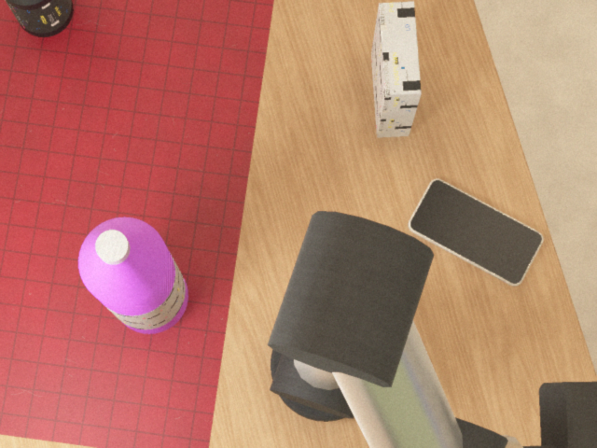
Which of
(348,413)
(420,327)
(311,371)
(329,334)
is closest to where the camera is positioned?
(329,334)

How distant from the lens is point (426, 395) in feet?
3.22

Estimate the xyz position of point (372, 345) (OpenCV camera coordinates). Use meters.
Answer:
(0.052, 0.085, 0.903)

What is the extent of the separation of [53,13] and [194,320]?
394 mm

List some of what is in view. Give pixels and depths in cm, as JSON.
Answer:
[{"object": "bottle", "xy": [133, 274], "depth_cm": 123.9}, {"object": "phone", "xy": [476, 232], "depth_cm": 151.1}]

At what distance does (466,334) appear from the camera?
1.50 meters

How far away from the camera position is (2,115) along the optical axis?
5.088 feet

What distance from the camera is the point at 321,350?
35.27 inches

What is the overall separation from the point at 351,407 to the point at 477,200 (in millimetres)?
573

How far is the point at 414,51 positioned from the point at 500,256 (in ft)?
0.90

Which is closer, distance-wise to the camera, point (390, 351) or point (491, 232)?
point (390, 351)

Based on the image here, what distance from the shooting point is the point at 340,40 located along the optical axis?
1569 mm

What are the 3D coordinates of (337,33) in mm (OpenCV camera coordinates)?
(47, -231, 1571)

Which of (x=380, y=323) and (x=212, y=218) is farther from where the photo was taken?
(x=212, y=218)

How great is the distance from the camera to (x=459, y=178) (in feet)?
5.03

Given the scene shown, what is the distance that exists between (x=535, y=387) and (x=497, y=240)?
0.17 meters

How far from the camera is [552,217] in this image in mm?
2234

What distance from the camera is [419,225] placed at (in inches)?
59.58
